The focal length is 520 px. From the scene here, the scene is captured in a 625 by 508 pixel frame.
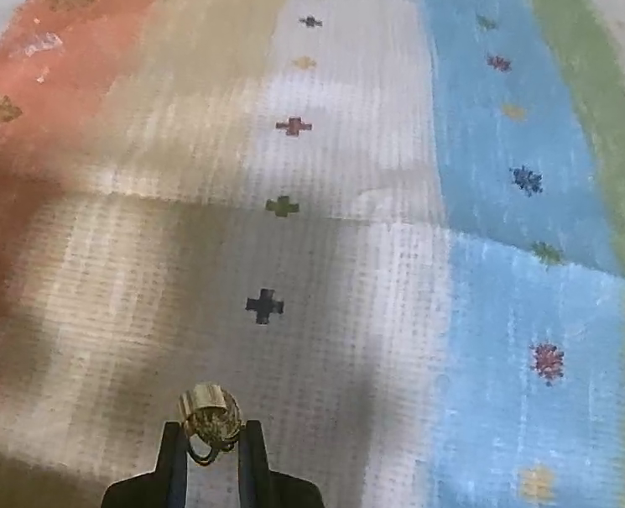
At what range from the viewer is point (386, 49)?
0.34m

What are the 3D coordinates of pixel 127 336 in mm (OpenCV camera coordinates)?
(-81, 35, 214)

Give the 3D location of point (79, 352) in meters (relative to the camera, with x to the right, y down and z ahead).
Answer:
(-0.102, 0.042, 0.207)

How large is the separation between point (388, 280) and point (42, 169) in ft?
0.63

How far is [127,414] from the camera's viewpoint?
0.20 m

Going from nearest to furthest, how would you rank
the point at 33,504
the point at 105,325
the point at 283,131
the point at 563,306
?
the point at 33,504 → the point at 105,325 → the point at 563,306 → the point at 283,131

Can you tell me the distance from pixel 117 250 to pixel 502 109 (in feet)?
0.85

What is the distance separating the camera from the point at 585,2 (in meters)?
0.46

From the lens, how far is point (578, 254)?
0.878 ft

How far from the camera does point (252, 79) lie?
306 millimetres

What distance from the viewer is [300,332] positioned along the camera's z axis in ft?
0.74

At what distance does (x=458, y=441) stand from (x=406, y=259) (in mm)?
88

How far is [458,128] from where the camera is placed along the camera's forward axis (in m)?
0.31

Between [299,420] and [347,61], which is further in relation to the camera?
[347,61]

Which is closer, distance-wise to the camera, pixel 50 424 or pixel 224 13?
pixel 50 424

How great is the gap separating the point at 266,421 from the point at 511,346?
0.12 meters

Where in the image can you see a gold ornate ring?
[209, 414]

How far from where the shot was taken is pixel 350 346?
22.3cm
